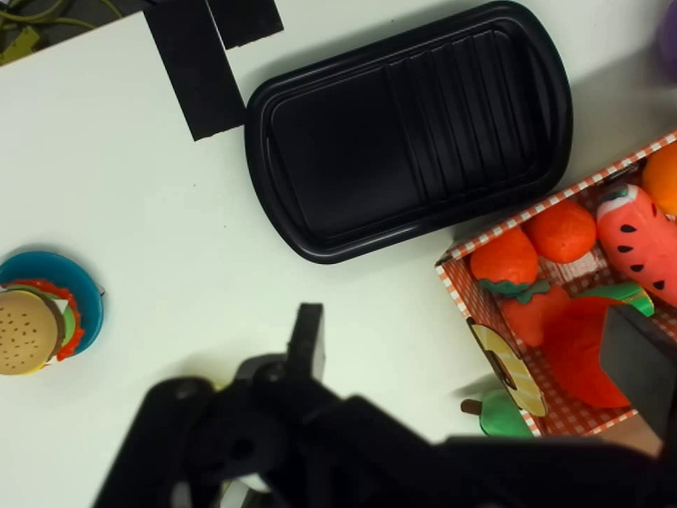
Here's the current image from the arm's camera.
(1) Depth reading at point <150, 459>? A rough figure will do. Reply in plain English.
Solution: Somewhere near 9 cm.
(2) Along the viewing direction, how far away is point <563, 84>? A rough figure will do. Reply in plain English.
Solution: Maybe 40 cm.
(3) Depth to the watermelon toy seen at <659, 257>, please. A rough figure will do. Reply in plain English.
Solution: Roughly 40 cm from the viewpoint.
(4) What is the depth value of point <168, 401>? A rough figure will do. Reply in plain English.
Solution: That's 11 cm.
